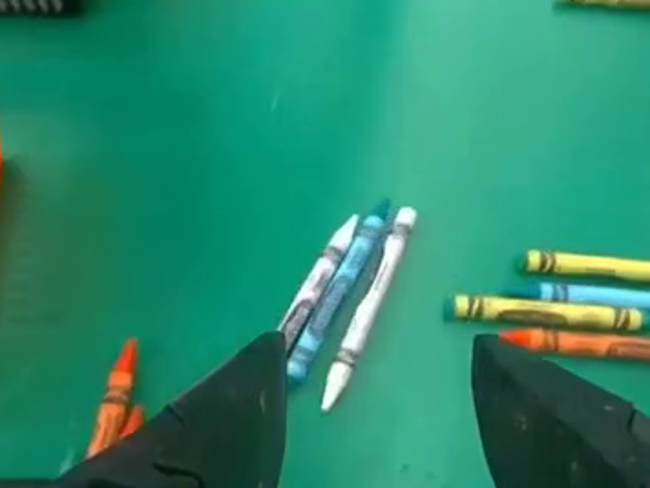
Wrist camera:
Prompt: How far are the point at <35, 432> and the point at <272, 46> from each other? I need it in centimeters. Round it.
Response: The distance is about 21 centimeters.

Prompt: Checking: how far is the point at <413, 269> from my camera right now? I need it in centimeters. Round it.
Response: 25 centimeters or so.

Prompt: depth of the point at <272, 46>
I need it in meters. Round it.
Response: Its depth is about 0.31 meters.

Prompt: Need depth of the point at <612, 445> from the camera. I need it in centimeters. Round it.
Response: Depth: 6 centimeters.

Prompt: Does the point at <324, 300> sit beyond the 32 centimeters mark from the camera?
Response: nope

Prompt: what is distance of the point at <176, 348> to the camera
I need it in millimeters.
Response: I'd estimate 230 millimeters.

